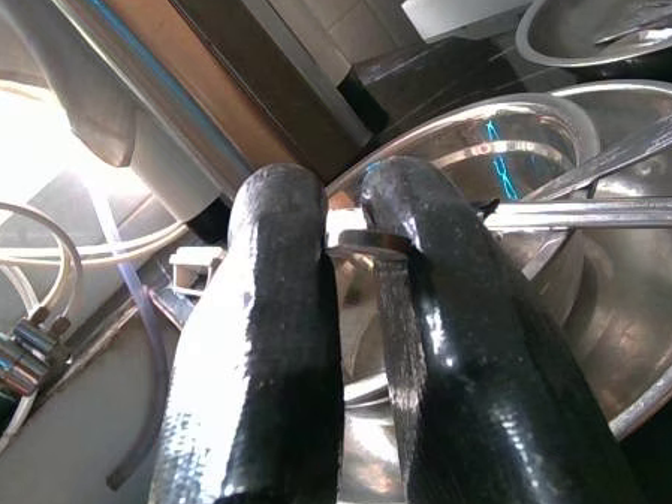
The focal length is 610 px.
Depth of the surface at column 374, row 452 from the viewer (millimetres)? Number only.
178
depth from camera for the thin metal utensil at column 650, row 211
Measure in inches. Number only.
5.2
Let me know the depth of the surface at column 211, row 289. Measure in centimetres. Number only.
6.9
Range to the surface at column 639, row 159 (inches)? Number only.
6.2
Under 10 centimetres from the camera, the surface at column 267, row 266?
yep
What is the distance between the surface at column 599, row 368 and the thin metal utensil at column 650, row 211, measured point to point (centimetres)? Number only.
4.8
